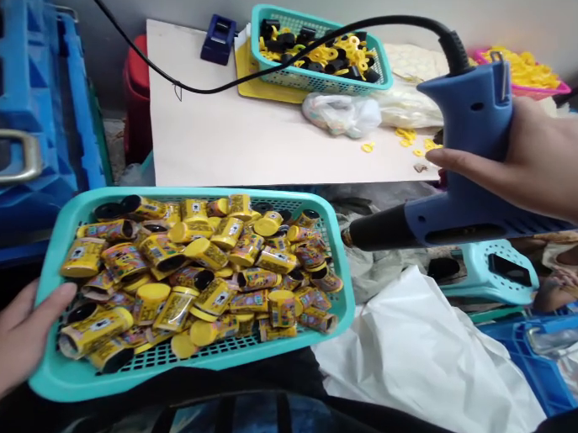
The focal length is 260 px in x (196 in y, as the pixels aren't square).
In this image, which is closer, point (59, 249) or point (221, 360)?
point (59, 249)

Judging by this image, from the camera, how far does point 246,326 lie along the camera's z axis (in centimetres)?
35.5

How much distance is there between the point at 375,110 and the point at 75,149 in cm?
63.6

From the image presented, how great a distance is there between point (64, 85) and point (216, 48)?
33.3 cm

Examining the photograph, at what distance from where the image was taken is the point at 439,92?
0.163m

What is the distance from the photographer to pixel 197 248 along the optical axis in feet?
1.001

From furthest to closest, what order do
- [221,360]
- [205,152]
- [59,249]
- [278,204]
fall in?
[205,152], [278,204], [221,360], [59,249]

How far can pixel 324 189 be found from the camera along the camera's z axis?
86.9 centimetres

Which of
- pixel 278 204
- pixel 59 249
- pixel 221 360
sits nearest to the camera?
pixel 59 249

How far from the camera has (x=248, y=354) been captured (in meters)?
0.326

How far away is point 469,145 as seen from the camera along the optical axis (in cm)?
18.6

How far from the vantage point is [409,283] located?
27.41 inches

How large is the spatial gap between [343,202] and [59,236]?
690mm

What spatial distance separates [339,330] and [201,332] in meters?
0.181

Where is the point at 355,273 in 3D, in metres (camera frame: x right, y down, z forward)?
(0.146, 0.159, 0.596)

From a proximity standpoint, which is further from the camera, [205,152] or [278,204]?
[205,152]

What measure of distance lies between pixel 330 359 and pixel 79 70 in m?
0.904

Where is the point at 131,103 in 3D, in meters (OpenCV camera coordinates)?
(-0.376, -0.361, 0.591)

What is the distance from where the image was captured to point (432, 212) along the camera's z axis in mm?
255

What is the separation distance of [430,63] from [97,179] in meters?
0.999

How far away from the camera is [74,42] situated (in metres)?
0.462

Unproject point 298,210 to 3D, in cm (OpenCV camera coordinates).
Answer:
(1.5, -1.7, 43.7)
